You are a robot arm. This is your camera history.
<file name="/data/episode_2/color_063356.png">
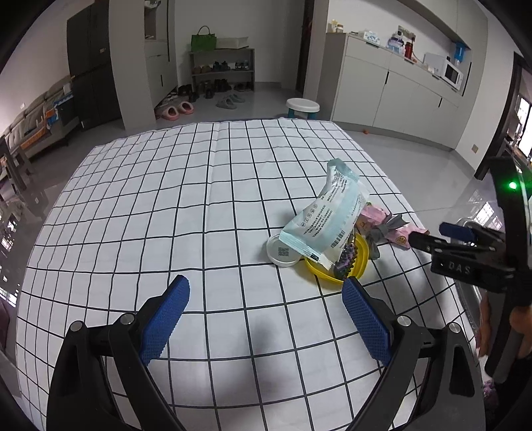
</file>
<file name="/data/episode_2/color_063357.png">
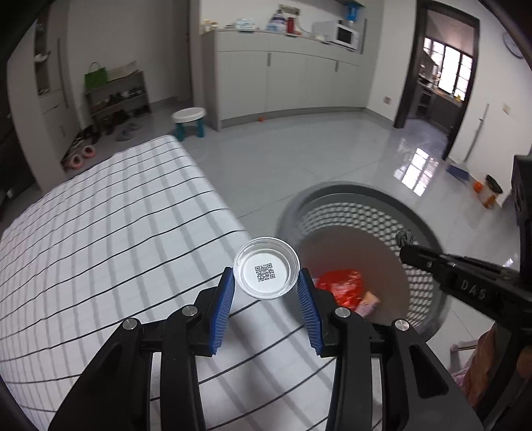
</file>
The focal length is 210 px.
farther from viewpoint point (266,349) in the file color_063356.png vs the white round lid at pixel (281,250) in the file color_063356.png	The white round lid at pixel (281,250) in the file color_063356.png
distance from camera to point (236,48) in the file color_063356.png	167.9 centimetres
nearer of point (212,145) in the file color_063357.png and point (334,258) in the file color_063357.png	Point (334,258) in the file color_063357.png
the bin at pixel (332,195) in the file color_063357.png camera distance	30.9 centimetres
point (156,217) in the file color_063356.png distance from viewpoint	24.3 centimetres
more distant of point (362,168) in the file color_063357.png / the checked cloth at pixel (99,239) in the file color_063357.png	Point (362,168) in the file color_063357.png
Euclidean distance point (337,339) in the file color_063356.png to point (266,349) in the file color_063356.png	6.6 centimetres
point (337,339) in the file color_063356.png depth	16.0 centimetres
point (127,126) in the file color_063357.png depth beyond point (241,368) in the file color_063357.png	141.9 centimetres
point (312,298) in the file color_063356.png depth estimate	18.8 centimetres
